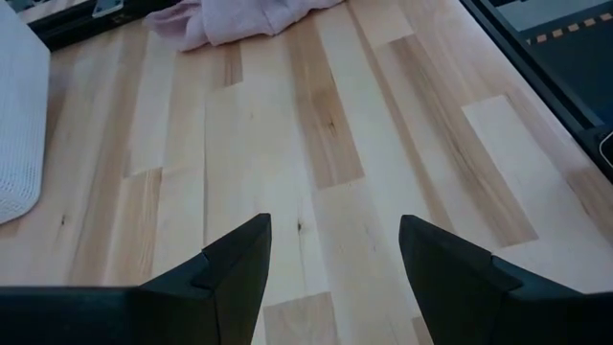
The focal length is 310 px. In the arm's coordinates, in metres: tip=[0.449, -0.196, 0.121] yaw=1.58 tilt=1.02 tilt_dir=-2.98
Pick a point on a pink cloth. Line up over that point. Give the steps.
Pink cloth: at (196, 23)
Going straight down, the gripper lands at: (370, 309)
Gap right in the picture ≈ -0.162 m
Gap up in the picture ≈ 0.321 m
Picture right, in the arm's axes = (cos(yaw), sin(yaw)) = (cos(1.58), sin(1.58)) = (-0.009, 1.000)
Picture up, in the arm's axes = (-sin(yaw), cos(yaw)) = (-1.000, -0.009)
Move = gap right × picture right + gap up × picture up = -0.162 × (-0.009, 1.000) + 0.321 × (-1.000, -0.009) = (-0.320, -0.165) m
New position = tip + move = (0.449, -0.196) + (-0.320, -0.165) = (0.129, -0.361) m
Distance to move = √((-0.320)² + (-0.165)²) = 0.360 m
Already lined up (within 0.02 m)? 0.360 ≥ 0.02, so no
